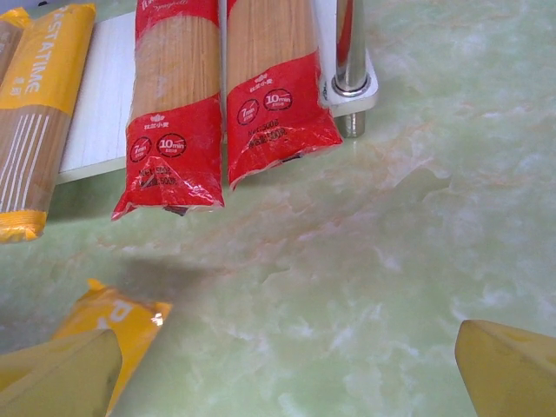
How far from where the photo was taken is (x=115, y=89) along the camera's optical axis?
0.335 metres

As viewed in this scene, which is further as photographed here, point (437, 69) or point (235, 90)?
point (437, 69)

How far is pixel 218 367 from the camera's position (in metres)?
0.276

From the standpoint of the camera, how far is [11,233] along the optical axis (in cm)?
26.5

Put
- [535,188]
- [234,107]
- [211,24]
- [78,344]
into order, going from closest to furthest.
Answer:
[78,344], [234,107], [535,188], [211,24]

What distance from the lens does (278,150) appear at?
23.1 cm

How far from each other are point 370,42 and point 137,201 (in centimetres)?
30.0

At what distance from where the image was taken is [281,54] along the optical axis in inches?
10.19

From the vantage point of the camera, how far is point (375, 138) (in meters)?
0.326

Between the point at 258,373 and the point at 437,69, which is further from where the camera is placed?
the point at 437,69

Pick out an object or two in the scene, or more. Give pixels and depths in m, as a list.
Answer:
- shelf [95,96]: 0.337 m

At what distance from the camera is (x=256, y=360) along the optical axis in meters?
0.272

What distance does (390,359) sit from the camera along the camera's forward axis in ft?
0.826

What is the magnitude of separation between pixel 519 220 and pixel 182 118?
27.9 cm

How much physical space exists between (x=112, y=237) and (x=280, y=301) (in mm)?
189

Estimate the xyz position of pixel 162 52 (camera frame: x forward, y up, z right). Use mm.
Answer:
(293, 137, -103)

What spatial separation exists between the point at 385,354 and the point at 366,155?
175mm

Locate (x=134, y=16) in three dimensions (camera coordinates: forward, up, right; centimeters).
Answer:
(37.5, 21.7, -16.4)
